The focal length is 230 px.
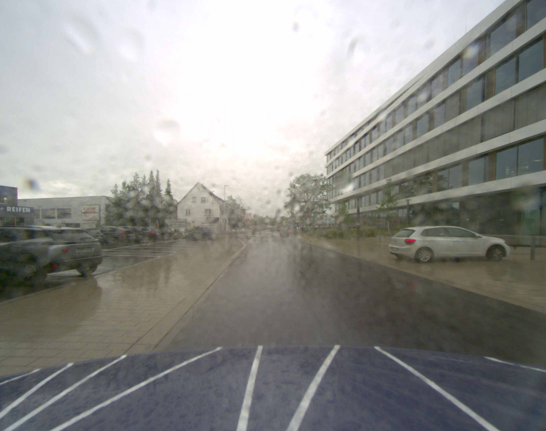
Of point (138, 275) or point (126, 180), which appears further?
point (126, 180)

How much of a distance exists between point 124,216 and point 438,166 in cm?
6105

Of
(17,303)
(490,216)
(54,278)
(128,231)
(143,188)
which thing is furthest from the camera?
(143,188)

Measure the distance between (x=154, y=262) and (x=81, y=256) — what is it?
4.61 metres

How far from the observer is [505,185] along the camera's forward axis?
2360cm

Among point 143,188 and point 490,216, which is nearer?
point 490,216

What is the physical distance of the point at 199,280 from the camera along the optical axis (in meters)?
7.22

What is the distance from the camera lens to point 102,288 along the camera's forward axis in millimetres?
5922

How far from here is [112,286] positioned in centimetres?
622

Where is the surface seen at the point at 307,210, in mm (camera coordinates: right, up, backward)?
(7342, 983, -51389)

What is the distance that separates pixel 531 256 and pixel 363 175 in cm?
4824

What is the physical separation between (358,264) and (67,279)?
1060 centimetres

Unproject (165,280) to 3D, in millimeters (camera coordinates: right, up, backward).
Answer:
(-3484, -2106, -6976)

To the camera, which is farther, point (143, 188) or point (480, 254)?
point (143, 188)

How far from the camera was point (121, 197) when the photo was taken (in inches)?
2127

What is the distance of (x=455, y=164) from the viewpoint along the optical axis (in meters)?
30.2

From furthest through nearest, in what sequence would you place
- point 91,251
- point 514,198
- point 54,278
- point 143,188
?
1. point 143,188
2. point 514,198
3. point 91,251
4. point 54,278

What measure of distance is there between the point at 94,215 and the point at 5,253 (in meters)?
71.0

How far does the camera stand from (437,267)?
28.8 feet

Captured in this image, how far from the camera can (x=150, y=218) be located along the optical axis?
51.2 meters

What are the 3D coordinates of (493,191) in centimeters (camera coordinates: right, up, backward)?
(2235, 229, -2473)

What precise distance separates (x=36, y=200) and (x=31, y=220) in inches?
1668

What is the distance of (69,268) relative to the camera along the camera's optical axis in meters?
5.63
